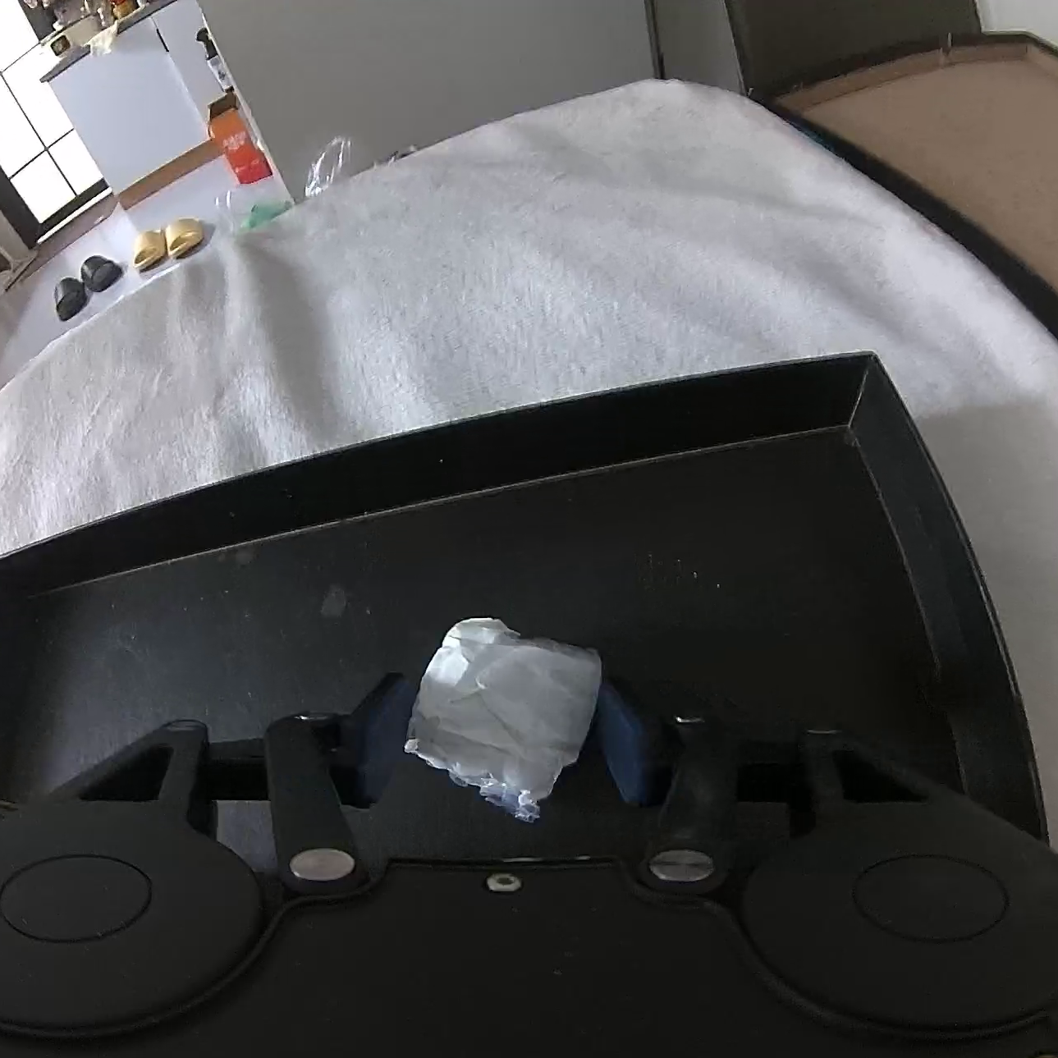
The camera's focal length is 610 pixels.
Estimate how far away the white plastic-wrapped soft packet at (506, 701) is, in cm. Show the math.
Actual size ~ 3.3 cm
Edges: (470, 784), (534, 639)
Size in the image = sqrt((534 - 470)**2 + (784 - 639)**2) = 158 px
Depth = focal length * actual size / size in the image = 610 * 3.3 / 158 = 12.7 cm
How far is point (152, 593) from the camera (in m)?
0.21
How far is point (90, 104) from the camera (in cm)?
138.9
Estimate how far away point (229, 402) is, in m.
0.27
